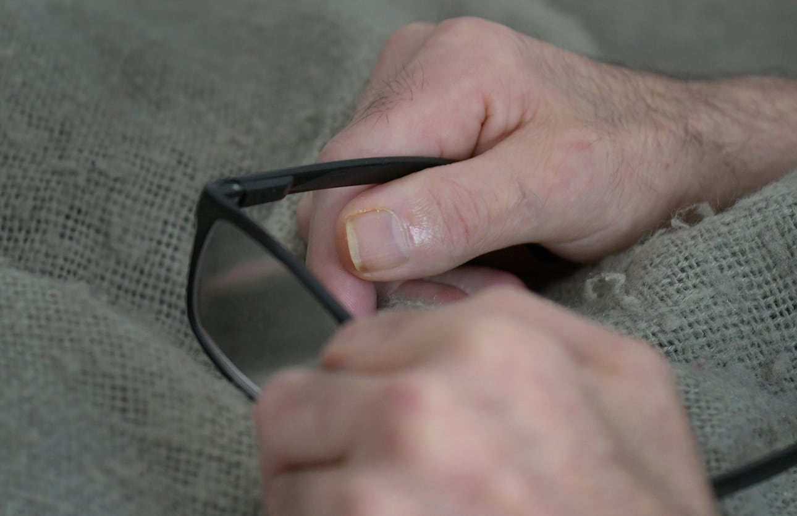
Can you tell how far the eyeglass lens seen at [255, 305] is from the camera? Reply in plain English.
Answer: In camera coordinates, the eyeglass lens seen at [255, 305] has a depth of 28.6 cm.
